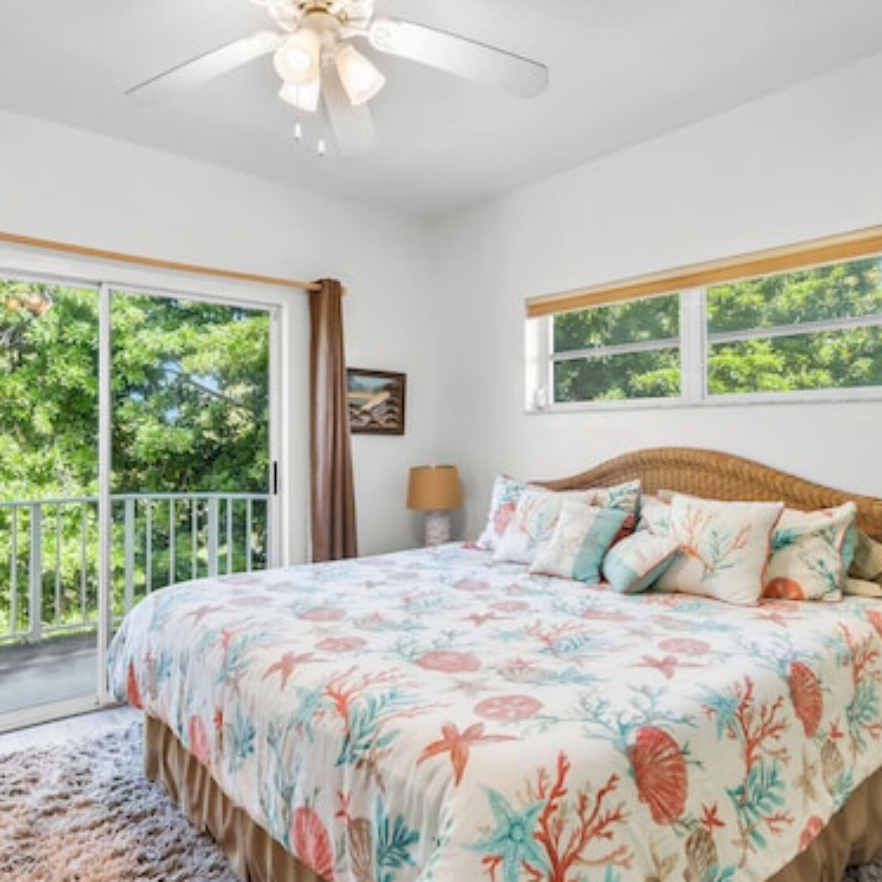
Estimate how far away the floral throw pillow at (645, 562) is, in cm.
249.1
